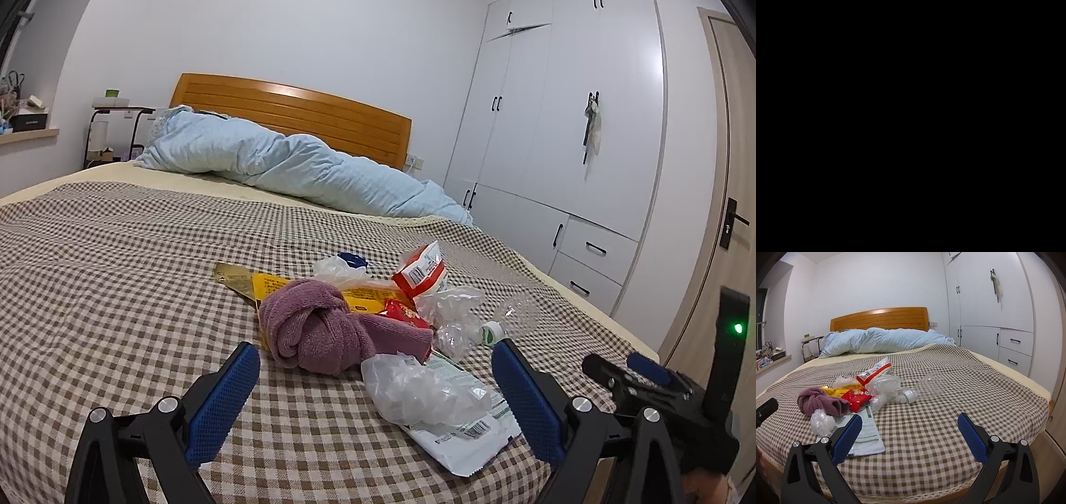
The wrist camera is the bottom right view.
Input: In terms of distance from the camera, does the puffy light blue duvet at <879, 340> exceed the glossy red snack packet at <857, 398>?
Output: yes
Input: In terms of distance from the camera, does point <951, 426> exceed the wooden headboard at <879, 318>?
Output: no
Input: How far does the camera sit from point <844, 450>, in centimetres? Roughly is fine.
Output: approx. 7 cm
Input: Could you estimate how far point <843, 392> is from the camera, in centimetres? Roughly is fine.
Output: approx. 30 cm
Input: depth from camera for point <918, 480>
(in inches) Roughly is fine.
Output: approx. 5 in
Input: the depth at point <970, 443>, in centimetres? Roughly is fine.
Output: approx. 8 cm
